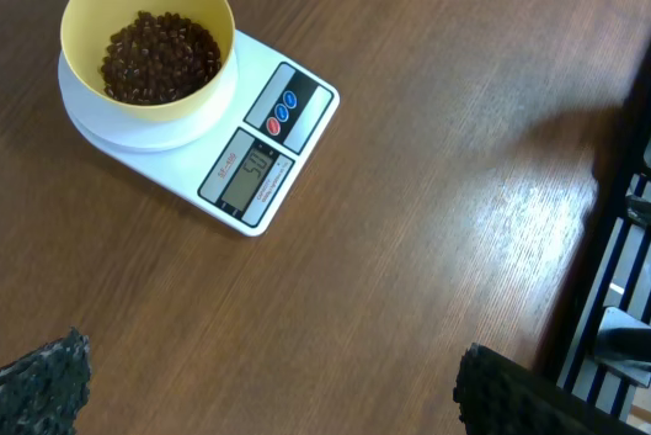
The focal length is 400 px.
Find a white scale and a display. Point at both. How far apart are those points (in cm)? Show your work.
White scale: at (225, 155), depth ≈ 32.7 cm
Display: at (256, 165), depth ≈ 33.1 cm
Difference in the image plane ≈ 2.6 cm
Depth difference = 33.1 - 32.7 = 0.4 cm
Straight-line distance = sqrt(difference in the image plane^2 + depth difference^2) = sqrt(2.6^2 + 0.4^2) = 2.6 cm
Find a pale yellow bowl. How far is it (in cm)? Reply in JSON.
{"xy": [95, 17], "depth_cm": 29.7}
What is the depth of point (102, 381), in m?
0.305
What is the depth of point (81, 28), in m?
0.287
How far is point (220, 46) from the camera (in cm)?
30.8
